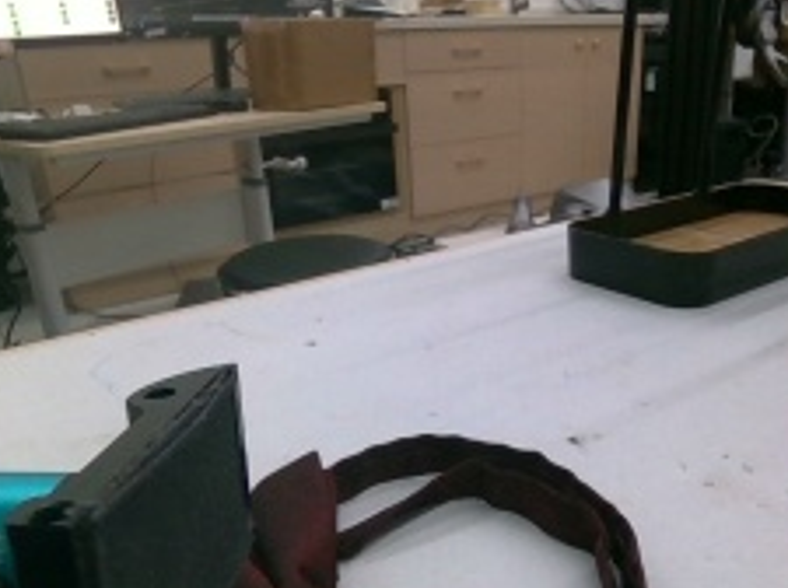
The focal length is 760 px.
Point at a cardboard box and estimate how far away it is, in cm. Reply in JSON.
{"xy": [309, 54], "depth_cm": 157.4}
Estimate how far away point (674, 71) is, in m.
1.308
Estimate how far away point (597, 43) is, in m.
3.258
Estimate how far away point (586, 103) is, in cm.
332.6
